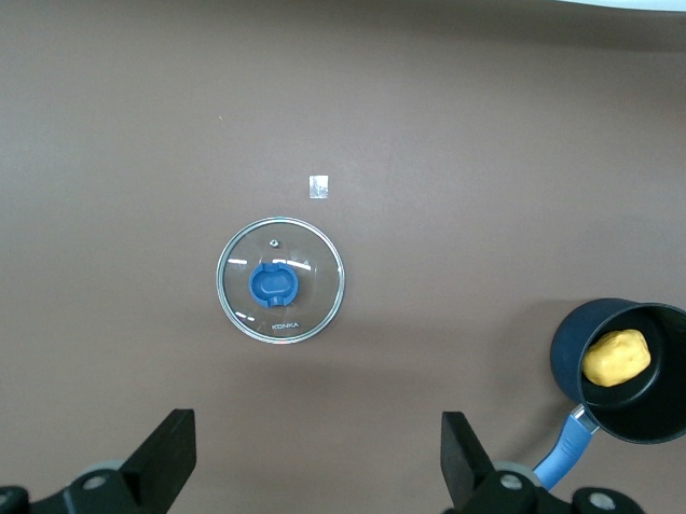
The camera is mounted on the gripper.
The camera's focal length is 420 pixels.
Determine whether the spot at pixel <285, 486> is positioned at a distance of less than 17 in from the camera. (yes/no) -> no
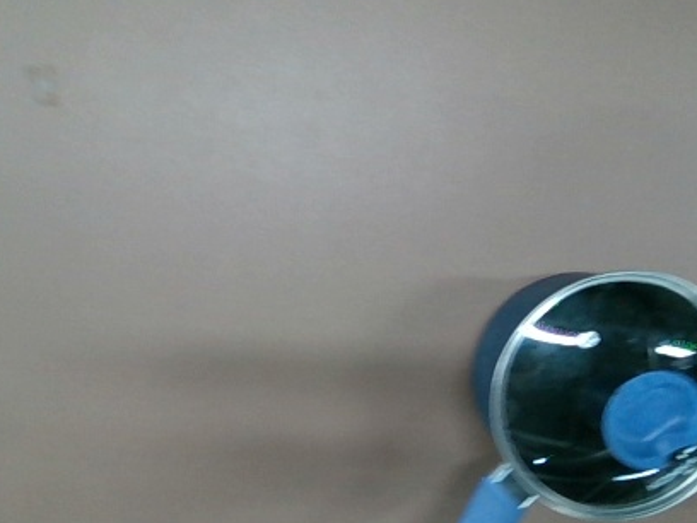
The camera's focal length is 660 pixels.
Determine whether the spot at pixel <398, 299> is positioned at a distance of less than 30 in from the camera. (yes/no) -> yes
